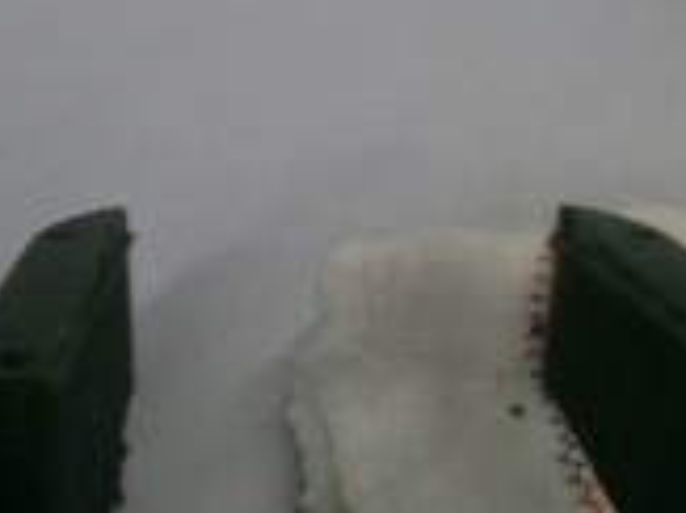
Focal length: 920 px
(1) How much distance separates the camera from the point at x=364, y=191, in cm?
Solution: Somewhere near 14 cm.
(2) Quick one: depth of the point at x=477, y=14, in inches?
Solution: The camera is 6 in from the point at x=477, y=14.
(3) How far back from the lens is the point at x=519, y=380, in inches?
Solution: About 4 in from the camera.
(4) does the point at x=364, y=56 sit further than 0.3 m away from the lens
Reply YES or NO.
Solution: NO
